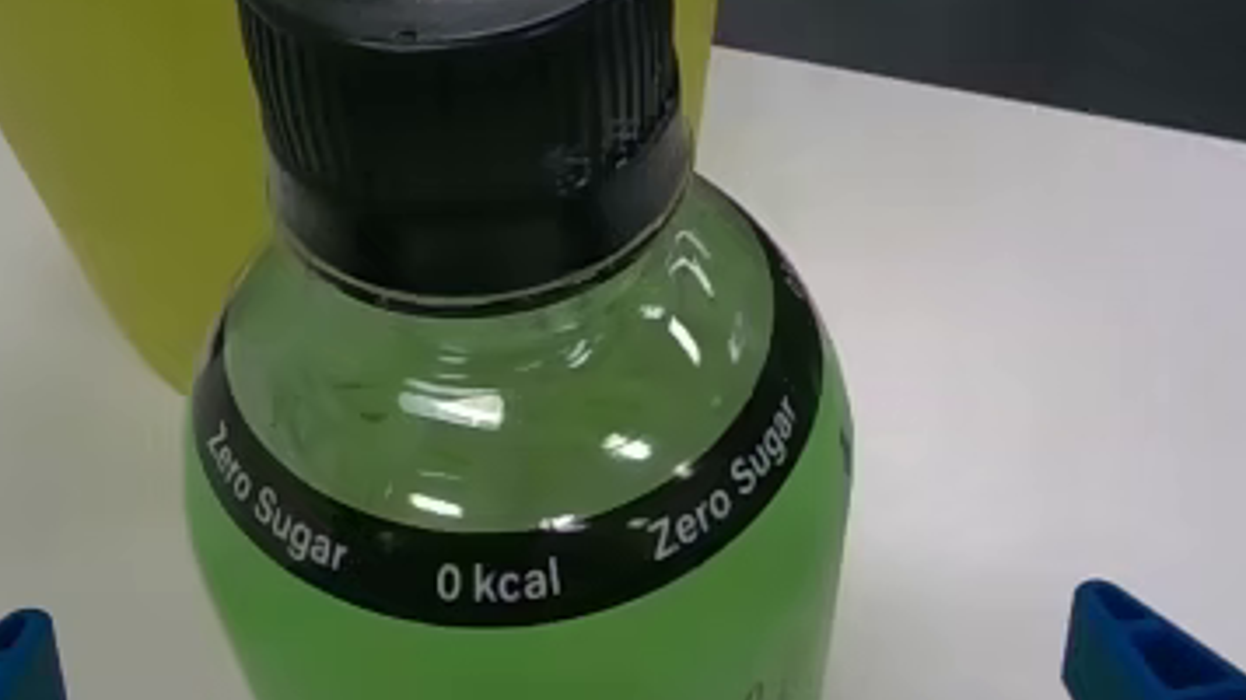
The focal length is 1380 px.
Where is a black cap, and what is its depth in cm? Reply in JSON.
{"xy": [446, 61], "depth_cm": 8.3}
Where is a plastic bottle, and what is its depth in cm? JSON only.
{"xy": [530, 512], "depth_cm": 10.2}
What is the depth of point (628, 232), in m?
0.097
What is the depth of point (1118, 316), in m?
0.332
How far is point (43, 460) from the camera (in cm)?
32.1
